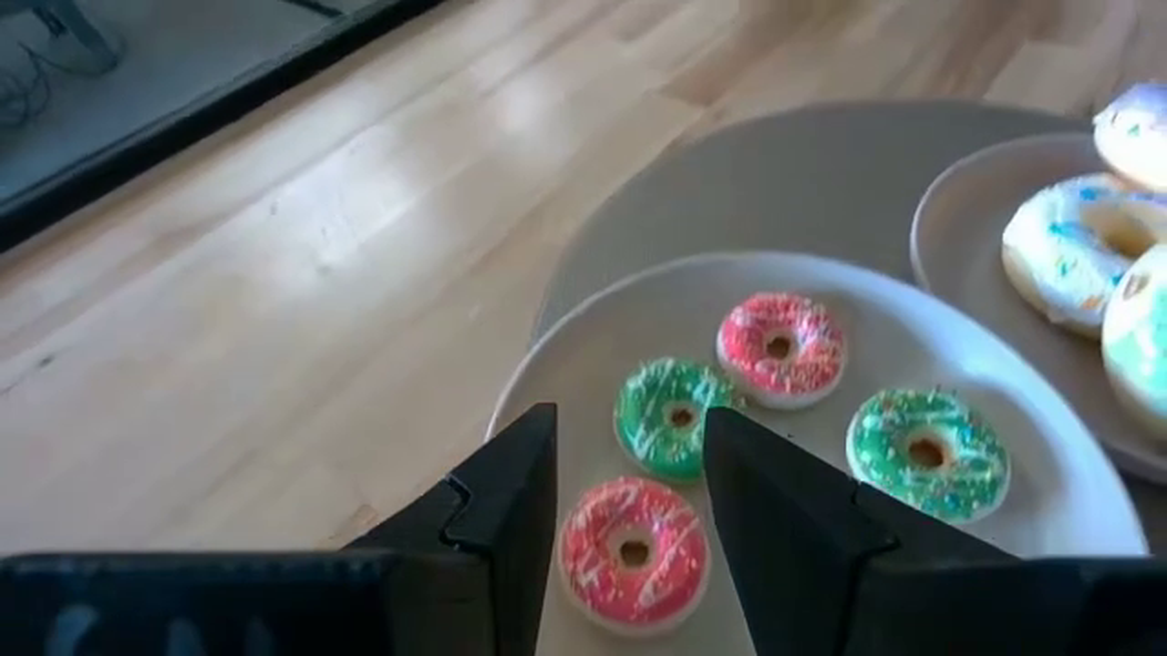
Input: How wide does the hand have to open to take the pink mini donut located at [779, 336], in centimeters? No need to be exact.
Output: 5
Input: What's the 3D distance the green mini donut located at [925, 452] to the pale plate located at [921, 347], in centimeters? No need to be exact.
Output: 5
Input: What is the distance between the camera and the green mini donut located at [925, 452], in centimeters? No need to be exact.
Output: 21
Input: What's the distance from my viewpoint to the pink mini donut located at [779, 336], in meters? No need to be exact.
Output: 0.24
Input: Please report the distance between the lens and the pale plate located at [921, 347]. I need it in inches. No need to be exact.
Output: 9
